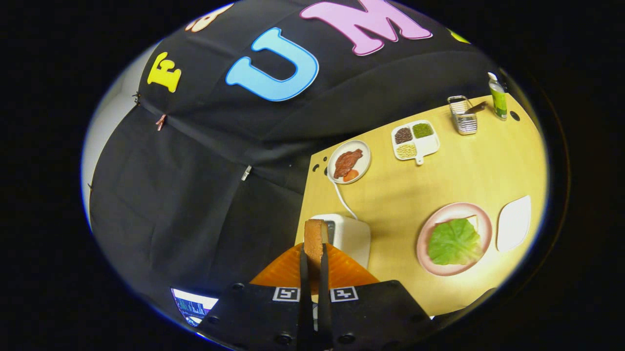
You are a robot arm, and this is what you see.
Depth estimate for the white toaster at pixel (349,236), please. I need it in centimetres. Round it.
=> 34
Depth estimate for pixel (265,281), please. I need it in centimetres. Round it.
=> 8
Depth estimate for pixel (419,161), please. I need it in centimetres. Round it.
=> 40
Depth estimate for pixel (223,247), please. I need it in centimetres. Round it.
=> 71
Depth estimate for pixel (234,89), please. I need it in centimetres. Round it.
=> 50
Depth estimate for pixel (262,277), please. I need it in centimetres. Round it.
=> 8
